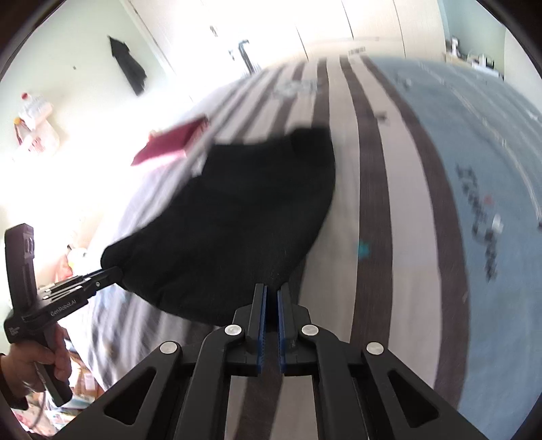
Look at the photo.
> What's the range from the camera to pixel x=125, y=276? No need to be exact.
219mm.
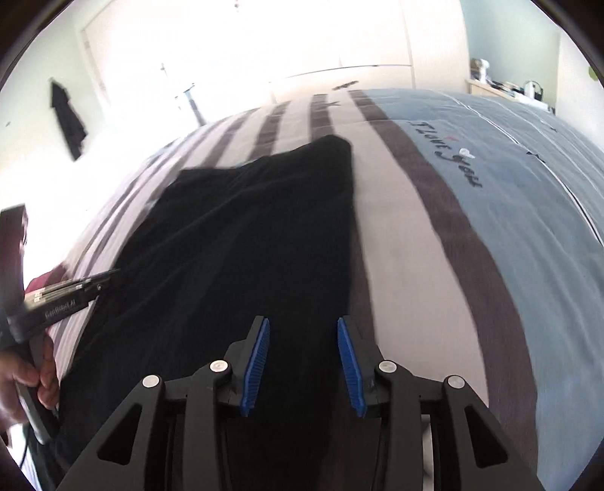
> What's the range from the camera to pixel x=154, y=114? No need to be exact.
1407mm.
